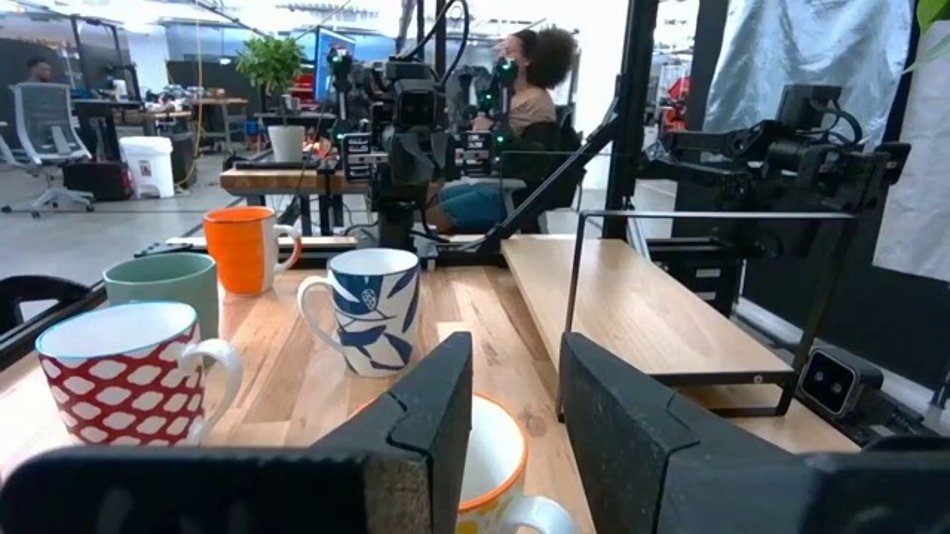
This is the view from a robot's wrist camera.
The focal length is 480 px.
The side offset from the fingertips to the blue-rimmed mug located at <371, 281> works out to 10 cm to the left.
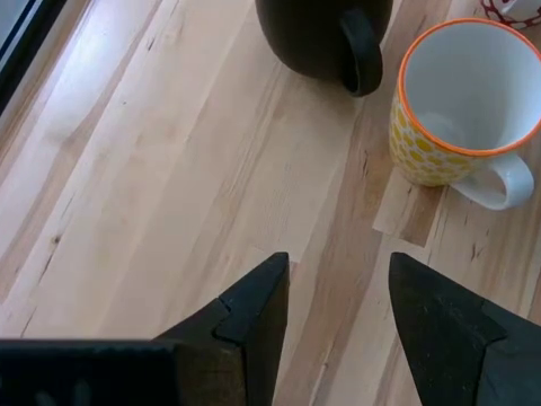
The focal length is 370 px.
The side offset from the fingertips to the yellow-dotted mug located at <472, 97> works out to 11 cm to the right.
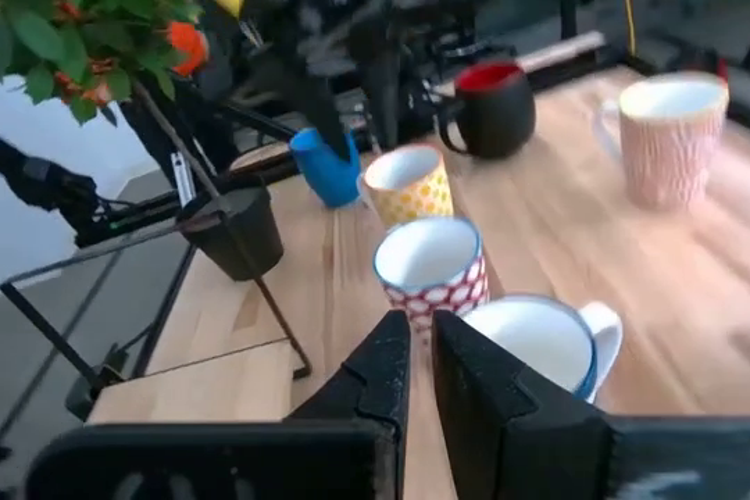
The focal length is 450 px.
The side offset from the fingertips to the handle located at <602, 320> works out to 12 cm to the right.
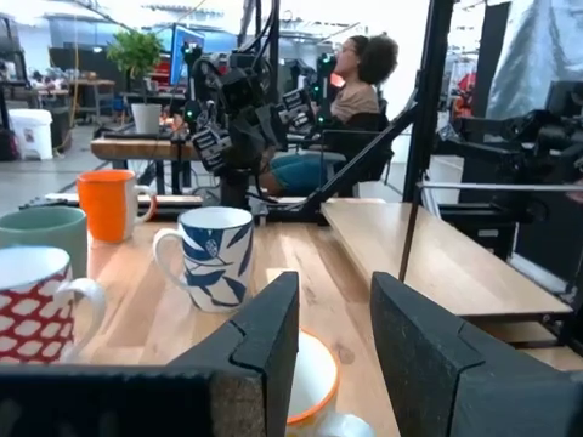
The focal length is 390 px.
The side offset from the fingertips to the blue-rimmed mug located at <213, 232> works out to 11 cm to the left.
